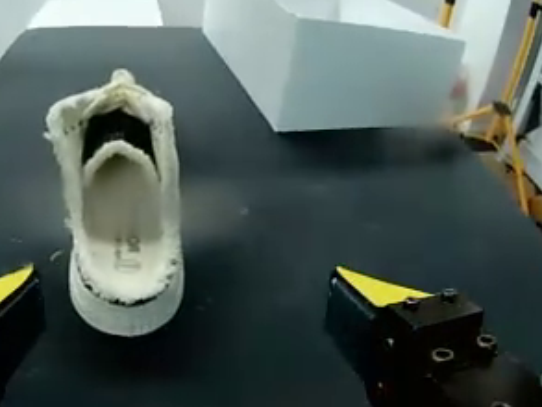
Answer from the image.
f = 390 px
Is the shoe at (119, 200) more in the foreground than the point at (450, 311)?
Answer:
No.
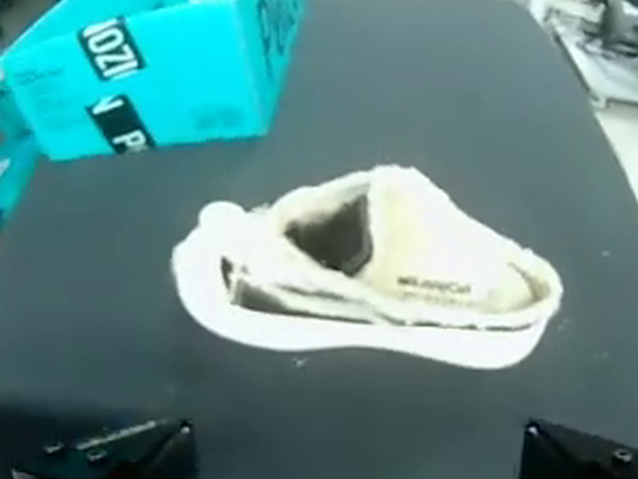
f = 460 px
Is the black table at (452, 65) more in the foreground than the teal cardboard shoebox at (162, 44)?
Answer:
No.
